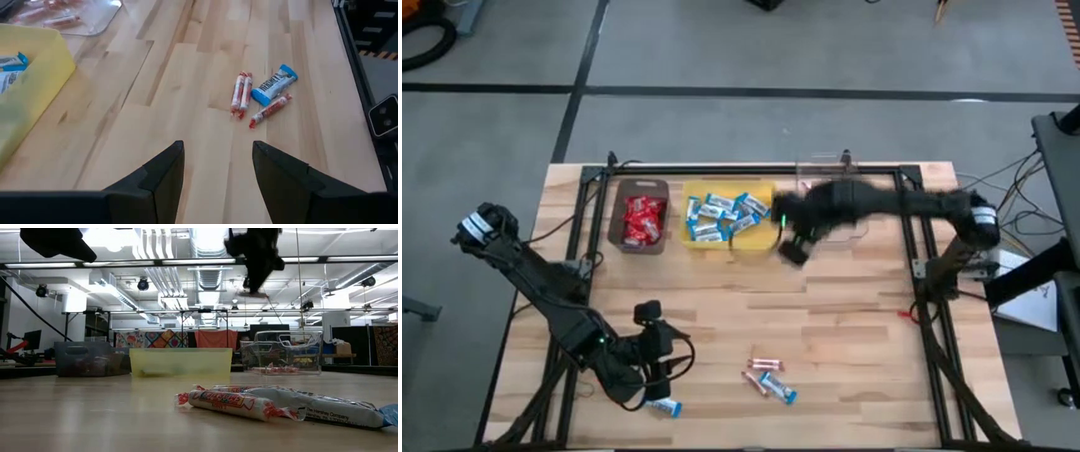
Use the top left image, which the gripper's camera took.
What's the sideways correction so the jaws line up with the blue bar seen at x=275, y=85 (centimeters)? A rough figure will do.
10 centimeters to the right to line up with the blue bar seen at x=275, y=85.
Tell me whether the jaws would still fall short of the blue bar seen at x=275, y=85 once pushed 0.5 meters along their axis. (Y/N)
N
